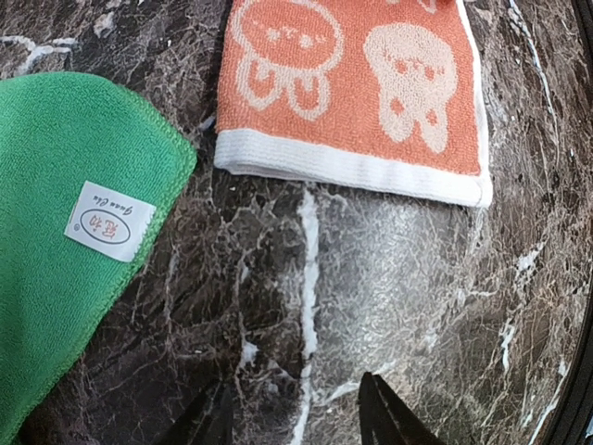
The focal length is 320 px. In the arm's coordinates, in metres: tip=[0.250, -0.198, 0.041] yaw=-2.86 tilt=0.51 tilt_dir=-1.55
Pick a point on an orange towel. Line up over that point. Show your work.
Orange towel: pixel (355, 93)
Going straight down, the gripper lands at: (285, 361)
Offset right in the image ≈ 0.029 m
Offset up in the image ≈ 0.107 m
Image right, in the arm's axes = (cos(yaw), sin(yaw)) = (cos(-2.86), sin(-2.86)) = (-0.961, -0.278)
Image up, in the arm's axes = (-sin(yaw), cos(yaw)) = (0.278, -0.961)
Move = offset right × image right + offset up × image up = 0.029 × (-0.961, -0.278) + 0.107 × (0.278, -0.961) = (0.002, -0.111) m
Target = tip + move = (0.250, -0.198) + (0.002, -0.111) = (0.252, -0.309) m
Length of the move = √(0.002² + (-0.111)²) = 0.111 m
Lined up to begin with (within 0.02 m)? 0.111 ≥ 0.02, so no
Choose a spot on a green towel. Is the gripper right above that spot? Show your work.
Green towel: pixel (75, 129)
Going straight down, the gripper lands at: (285, 361)
Offset right in the image ≈ -0.090 m
Offset up in the image ≈ 0.097 m
Image right, in the arm's axes = (cos(yaw), sin(yaw)) = (cos(-2.86), sin(-2.86)) = (-0.961, -0.278)
Image up, in the arm's axes = (-sin(yaw), cos(yaw)) = (0.278, -0.961)
Move = offset right × image right + offset up × image up = -0.090 × (-0.961, -0.278) + 0.097 × (0.278, -0.961) = (0.113, -0.068) m
Target = tip + move = (0.250, -0.198) + (0.113, -0.068) = (0.363, -0.266) m
Length of the move = √(0.113² + (-0.068)²) = 0.132 m
Lined up (within 0.02 m)? 0.132 ≥ 0.02, so no
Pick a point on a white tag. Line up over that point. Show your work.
White tag: pixel (109, 222)
Going straight down, the gripper lands at: (285, 361)
Offset right in the image ≈ -0.068 m
Offset up in the image ≈ 0.057 m
Image right, in the arm's axes = (cos(yaw), sin(yaw)) = (cos(-2.86), sin(-2.86)) = (-0.961, -0.278)
Image up, in the arm's axes = (-sin(yaw), cos(yaw)) = (0.278, -0.961)
Move = offset right × image right + offset up × image up = -0.068 × (-0.961, -0.278) + 0.057 × (0.278, -0.961) = (0.081, -0.036) m
Target = tip + move = (0.250, -0.198) + (0.081, -0.036) = (0.331, -0.234) m
Length of the move = √(0.081² + (-0.036)²) = 0.089 m
Lined up to begin with (within 0.02 m)? 0.089 ≥ 0.02, so no
